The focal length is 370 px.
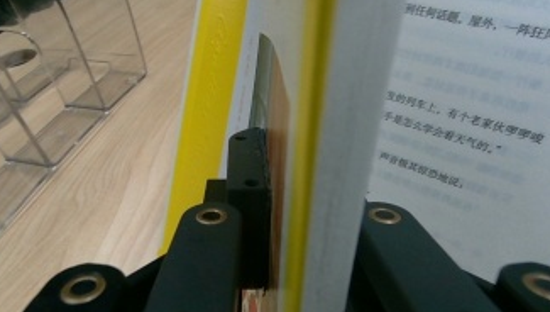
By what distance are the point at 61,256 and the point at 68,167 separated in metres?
0.09

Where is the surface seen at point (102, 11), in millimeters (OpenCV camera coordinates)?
(-163, -136, 340)

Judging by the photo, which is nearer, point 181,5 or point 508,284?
point 508,284

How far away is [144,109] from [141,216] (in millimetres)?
133

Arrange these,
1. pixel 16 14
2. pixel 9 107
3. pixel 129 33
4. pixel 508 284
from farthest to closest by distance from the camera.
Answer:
1. pixel 129 33
2. pixel 16 14
3. pixel 9 107
4. pixel 508 284

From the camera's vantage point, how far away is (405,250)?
0.07 m

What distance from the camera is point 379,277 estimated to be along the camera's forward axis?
0.06 metres

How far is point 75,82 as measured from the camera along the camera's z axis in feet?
1.07

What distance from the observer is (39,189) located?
27.3 cm

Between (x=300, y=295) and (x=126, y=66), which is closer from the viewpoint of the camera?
(x=300, y=295)

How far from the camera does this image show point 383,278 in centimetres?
6.3

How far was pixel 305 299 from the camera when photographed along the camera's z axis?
64mm

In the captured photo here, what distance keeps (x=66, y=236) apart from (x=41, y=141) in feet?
0.39

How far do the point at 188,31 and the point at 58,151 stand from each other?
0.803 feet

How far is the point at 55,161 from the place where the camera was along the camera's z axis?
29.3 cm

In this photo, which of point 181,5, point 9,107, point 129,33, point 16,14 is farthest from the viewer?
point 181,5

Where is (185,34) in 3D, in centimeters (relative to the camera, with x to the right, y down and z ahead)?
(-11.5, -15.4, 46.8)

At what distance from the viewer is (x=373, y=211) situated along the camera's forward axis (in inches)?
3.20

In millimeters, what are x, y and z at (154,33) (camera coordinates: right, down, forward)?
(-157, -160, 475)

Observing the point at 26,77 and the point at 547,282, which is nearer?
the point at 547,282

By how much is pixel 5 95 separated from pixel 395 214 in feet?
0.88

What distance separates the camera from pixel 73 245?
9.25 inches

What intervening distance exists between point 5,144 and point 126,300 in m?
0.29
